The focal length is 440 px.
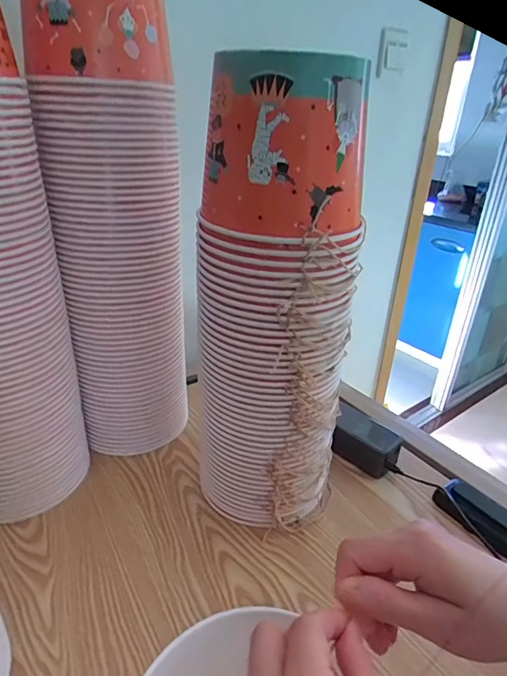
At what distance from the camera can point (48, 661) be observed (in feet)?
1.281

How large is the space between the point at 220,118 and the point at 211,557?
1.443 ft

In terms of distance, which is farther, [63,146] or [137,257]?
[137,257]

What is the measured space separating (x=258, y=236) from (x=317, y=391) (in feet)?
0.549

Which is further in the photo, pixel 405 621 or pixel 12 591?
pixel 12 591

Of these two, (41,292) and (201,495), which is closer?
(41,292)

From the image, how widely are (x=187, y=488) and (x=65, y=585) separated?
17.1 centimetres

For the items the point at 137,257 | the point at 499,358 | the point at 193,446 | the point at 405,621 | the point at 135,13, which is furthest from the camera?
the point at 499,358

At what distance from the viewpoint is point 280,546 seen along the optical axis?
506mm

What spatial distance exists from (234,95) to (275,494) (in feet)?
1.277

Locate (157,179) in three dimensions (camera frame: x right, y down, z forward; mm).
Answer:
(-109, -180, 505)

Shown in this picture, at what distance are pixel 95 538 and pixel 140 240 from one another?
13.55 inches

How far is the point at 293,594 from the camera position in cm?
45.8

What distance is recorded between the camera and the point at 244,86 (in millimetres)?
335

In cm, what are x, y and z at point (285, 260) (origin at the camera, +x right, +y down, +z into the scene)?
(2.7, -6.5, 37.4)

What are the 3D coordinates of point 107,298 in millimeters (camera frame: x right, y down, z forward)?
(-173, -47, 526)

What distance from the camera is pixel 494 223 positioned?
5.809 feet

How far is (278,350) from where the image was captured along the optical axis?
0.415m

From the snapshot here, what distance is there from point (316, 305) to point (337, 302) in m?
0.027

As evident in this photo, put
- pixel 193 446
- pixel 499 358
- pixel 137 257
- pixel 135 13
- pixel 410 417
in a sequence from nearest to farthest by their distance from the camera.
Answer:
pixel 135 13
pixel 137 257
pixel 193 446
pixel 410 417
pixel 499 358

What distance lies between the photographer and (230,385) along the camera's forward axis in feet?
1.618

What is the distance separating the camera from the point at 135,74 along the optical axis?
1.455 ft

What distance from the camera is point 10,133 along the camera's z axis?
0.409m
